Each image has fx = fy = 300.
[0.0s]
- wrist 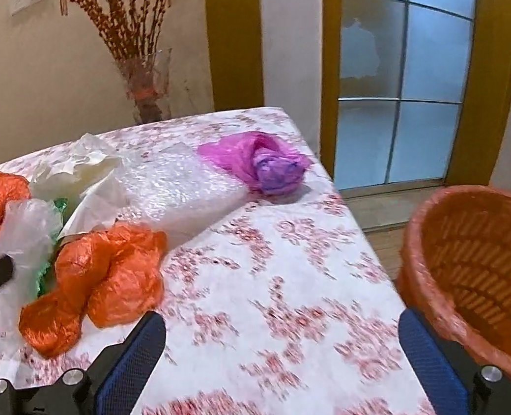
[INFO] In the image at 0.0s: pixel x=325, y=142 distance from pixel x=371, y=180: 66.1 cm.
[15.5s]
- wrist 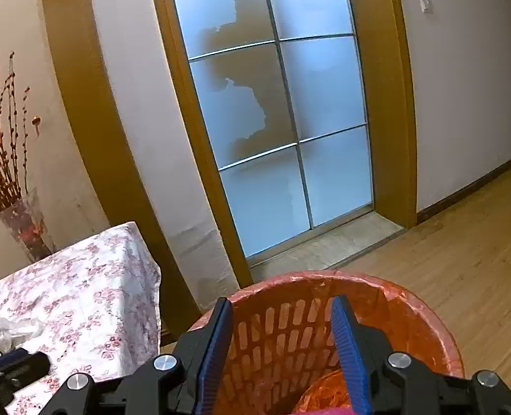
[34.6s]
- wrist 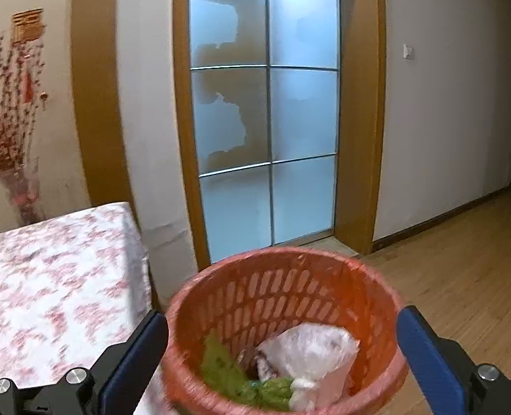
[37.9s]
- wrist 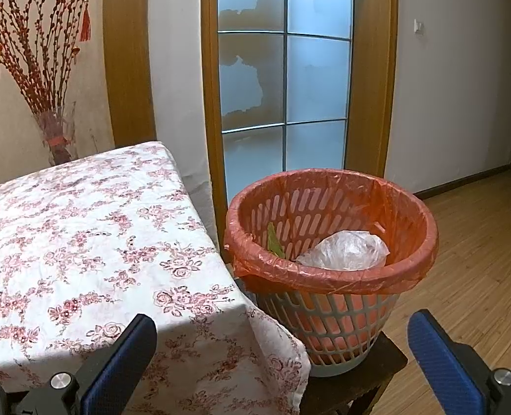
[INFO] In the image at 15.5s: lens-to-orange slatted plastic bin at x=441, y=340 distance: 21.3 cm.
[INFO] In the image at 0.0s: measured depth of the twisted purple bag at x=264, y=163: 30.5 cm.
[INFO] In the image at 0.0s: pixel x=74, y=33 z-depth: 73.5 cm.
